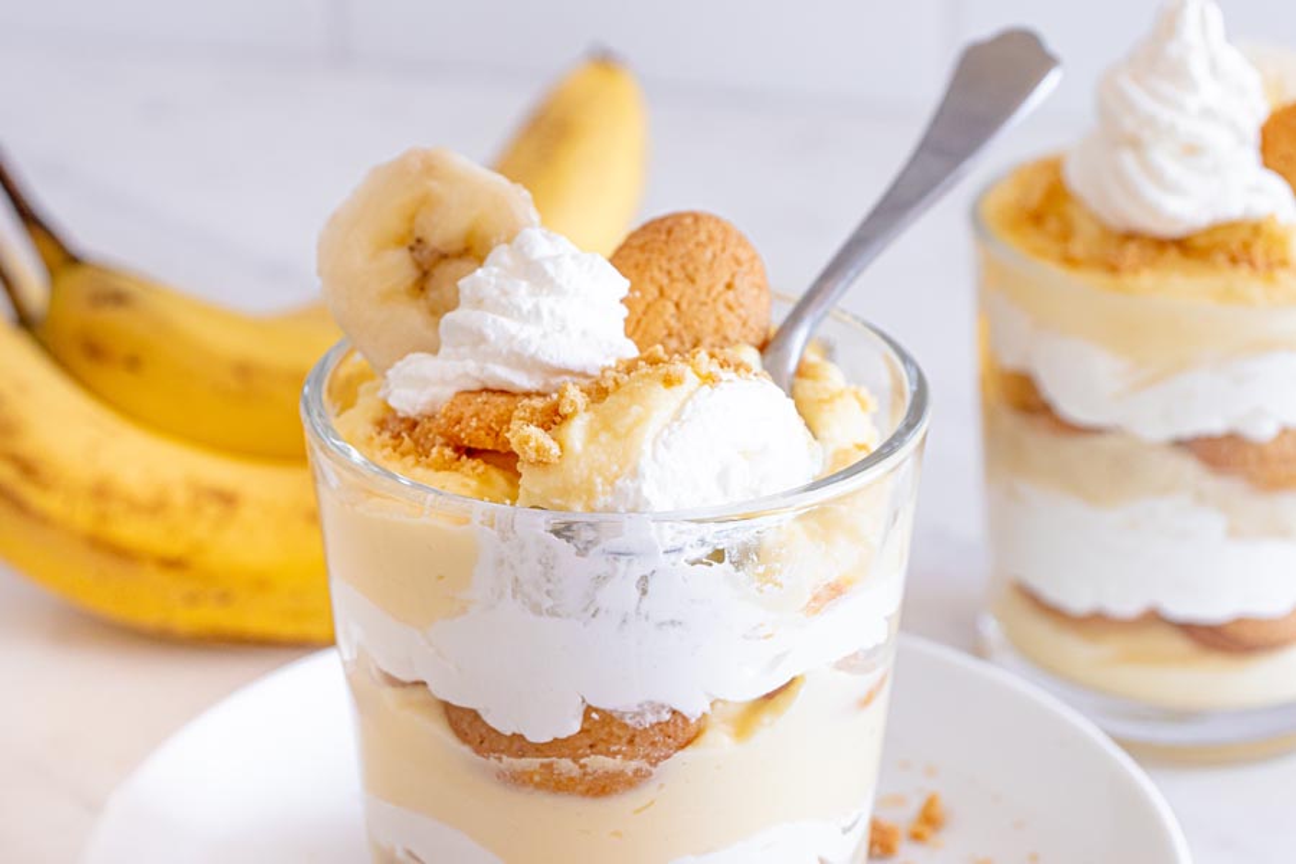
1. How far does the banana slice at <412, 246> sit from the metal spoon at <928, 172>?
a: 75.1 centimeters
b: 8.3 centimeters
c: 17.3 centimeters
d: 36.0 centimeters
b
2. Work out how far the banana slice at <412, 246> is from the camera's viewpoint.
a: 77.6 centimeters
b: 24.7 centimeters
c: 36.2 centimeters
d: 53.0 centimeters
c
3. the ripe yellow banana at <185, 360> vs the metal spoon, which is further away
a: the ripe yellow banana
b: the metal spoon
a
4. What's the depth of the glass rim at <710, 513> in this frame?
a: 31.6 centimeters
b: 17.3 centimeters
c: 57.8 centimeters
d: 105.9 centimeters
a
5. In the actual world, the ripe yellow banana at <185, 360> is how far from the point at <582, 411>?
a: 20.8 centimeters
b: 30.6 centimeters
a
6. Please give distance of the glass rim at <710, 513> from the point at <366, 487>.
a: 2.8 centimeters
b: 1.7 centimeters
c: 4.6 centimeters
c
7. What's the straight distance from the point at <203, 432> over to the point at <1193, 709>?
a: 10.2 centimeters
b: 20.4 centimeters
b
